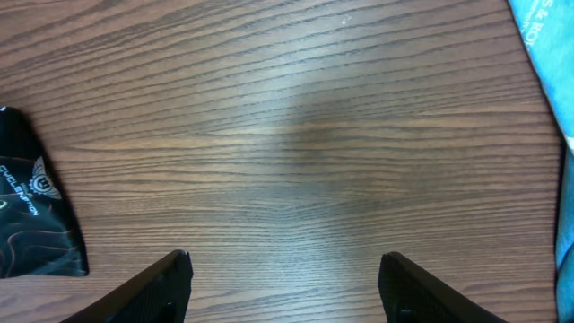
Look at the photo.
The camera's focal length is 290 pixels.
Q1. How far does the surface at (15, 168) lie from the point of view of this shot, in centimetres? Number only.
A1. 25.7

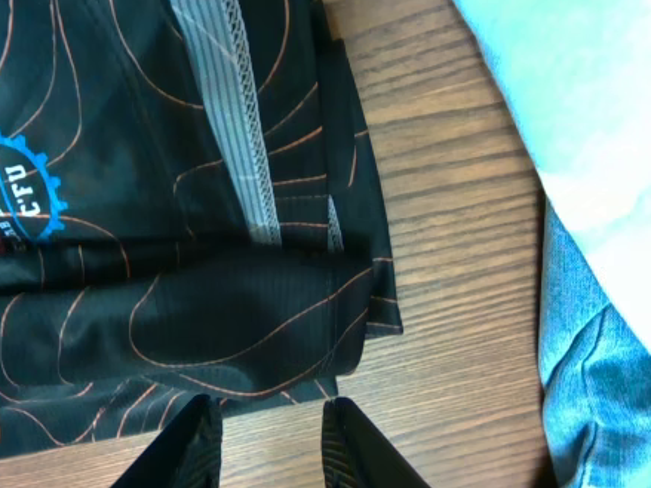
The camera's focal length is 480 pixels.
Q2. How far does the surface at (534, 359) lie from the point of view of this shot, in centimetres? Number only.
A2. 22.5

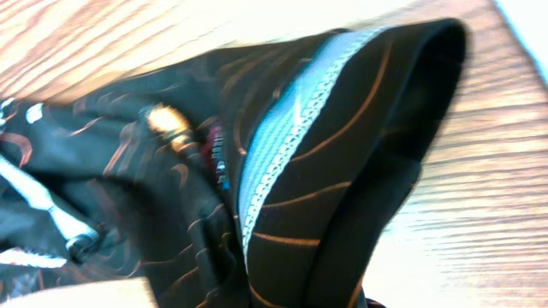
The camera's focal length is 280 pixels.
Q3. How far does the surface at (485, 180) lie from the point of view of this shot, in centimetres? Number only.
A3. 15.3

